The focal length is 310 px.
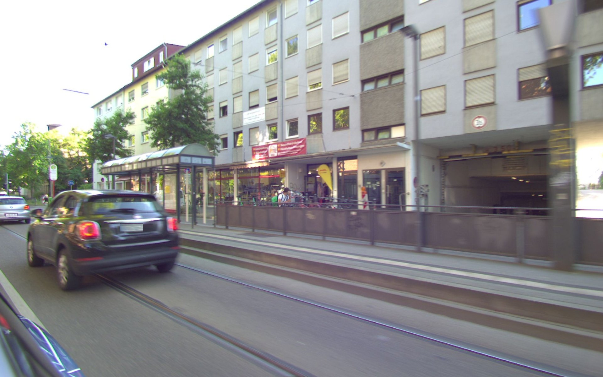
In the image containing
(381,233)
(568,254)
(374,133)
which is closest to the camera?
(568,254)

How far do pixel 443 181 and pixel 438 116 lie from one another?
18.2ft

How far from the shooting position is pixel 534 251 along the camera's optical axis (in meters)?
5.34

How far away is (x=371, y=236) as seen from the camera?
7.32m

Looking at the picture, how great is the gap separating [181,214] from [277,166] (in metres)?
18.8

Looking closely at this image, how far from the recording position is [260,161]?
21470 mm

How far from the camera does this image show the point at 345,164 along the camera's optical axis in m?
19.5

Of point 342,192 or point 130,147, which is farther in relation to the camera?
point 130,147

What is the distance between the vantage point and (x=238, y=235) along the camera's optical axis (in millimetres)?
9343

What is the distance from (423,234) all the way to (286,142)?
16.1 metres

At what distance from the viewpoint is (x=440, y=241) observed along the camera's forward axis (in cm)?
630

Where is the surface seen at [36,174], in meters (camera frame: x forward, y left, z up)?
(53.56, 44.51, 2.17)

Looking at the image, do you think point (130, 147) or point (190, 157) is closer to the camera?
point (190, 157)

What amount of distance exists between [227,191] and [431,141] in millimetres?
19249

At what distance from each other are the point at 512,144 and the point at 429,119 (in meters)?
5.36

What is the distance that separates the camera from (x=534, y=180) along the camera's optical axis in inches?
1081

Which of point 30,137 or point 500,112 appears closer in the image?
point 500,112

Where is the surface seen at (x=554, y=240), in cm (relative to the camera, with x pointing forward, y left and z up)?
(518, -425, -86)

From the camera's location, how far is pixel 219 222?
1130 cm

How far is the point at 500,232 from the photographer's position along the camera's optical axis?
5652 millimetres

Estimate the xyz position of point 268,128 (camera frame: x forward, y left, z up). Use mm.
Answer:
(23287, 2067, 4219)

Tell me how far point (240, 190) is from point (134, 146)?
2090 cm

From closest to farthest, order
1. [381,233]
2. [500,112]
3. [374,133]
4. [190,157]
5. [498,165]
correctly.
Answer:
1. [381,233]
2. [190,157]
3. [500,112]
4. [374,133]
5. [498,165]
